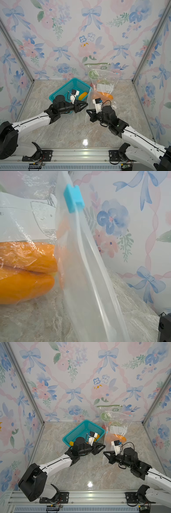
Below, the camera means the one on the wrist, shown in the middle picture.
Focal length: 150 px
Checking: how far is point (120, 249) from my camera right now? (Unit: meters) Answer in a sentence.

It's roughly 0.669 m from the lens.

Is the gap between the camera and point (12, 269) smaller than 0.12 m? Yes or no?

No

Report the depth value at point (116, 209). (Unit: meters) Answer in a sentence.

The camera is 0.640 m from point (116, 209).

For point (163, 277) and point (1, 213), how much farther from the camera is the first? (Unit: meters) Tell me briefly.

Estimated 0.298 m.

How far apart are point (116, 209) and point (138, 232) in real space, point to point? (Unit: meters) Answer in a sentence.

That's roughly 0.132 m.

